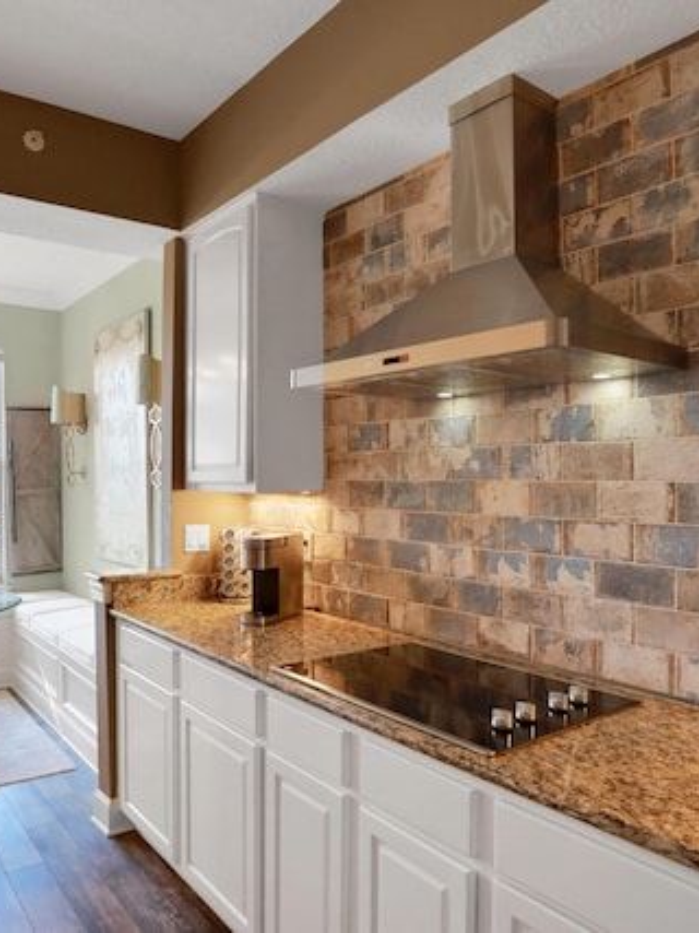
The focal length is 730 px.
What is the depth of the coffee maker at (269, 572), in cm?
273.6
